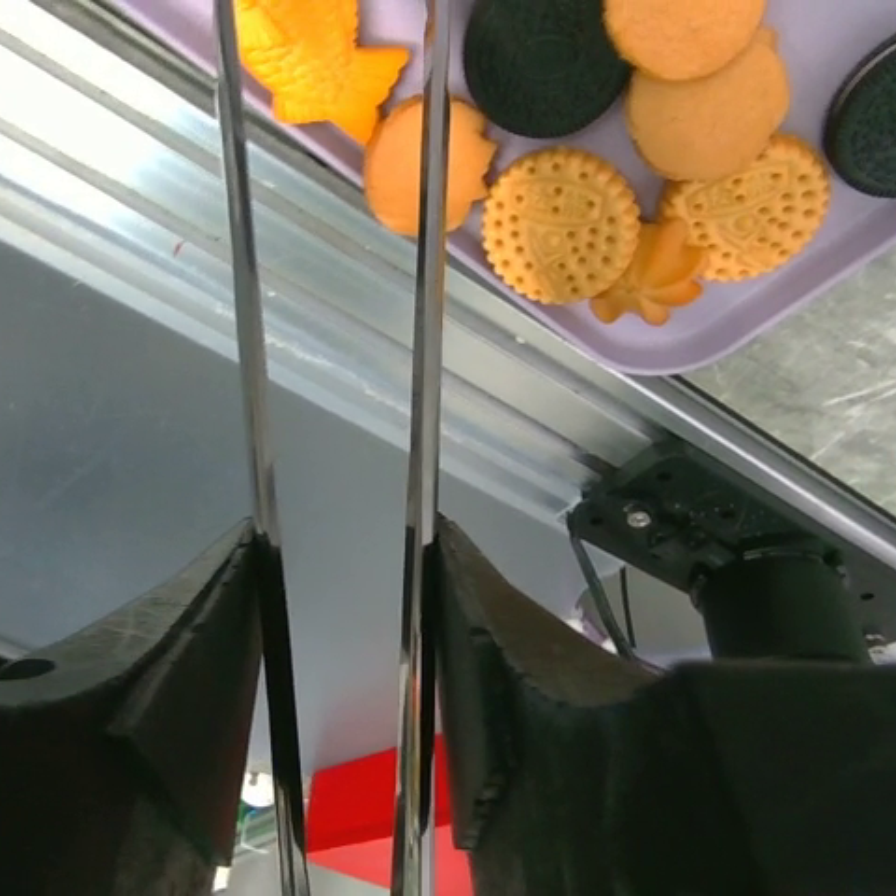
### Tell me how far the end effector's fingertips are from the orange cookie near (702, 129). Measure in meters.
roughly 0.147 meters

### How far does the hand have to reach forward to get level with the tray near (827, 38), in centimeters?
roughly 12.6 centimeters

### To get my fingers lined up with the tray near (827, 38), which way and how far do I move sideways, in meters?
0.125 meters to the right

